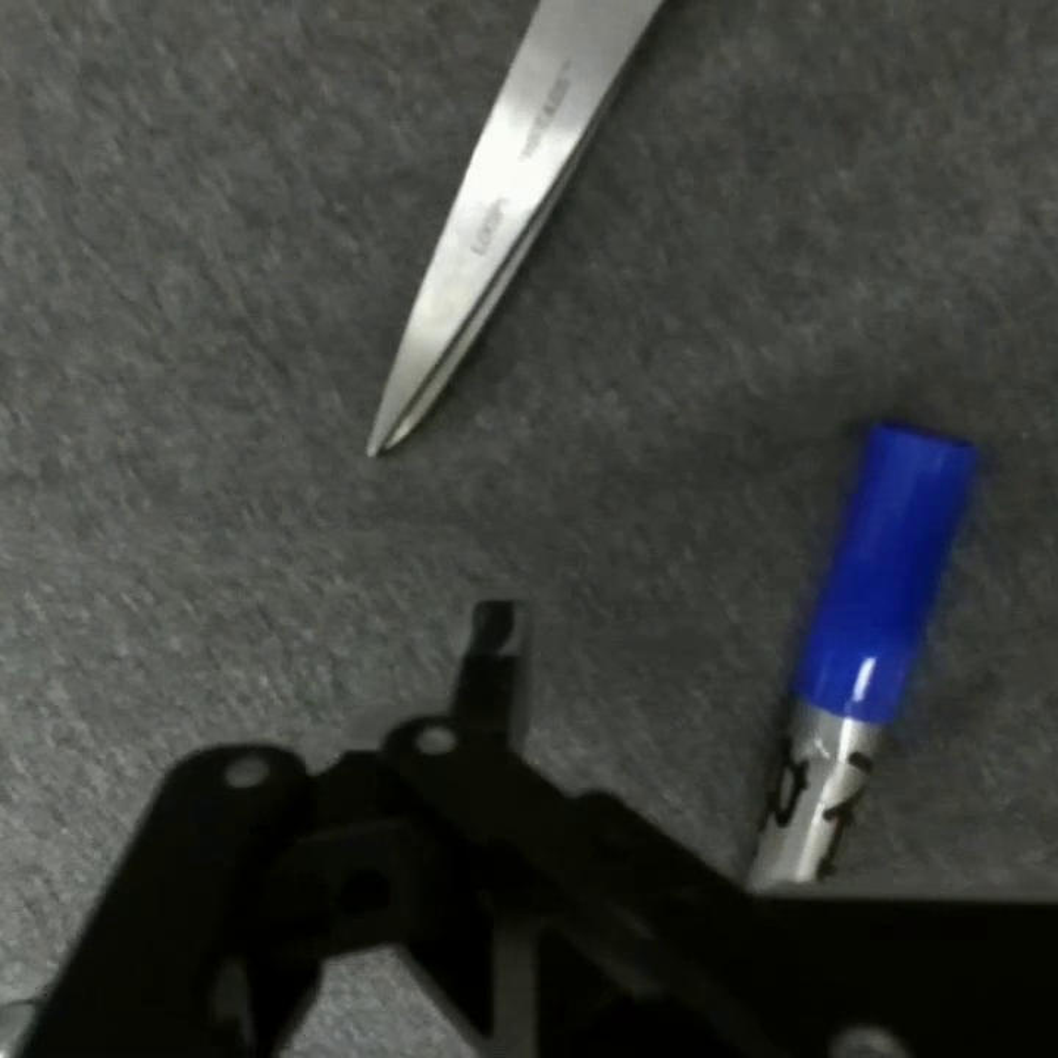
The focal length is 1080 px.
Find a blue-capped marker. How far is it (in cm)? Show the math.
Location: (914, 465)
Edge pixels: (805, 648), (907, 680)
Apparent size = √((907 - 805)² + (680 - 648)²) = 107 px
Real size ≈ 1.7 cm
Depth = focal length × real size / apparent size = 1080 × 1.7 / 107 = 17.2 cm
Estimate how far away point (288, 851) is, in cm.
10.0
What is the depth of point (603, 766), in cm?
19.2
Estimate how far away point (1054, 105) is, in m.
0.156
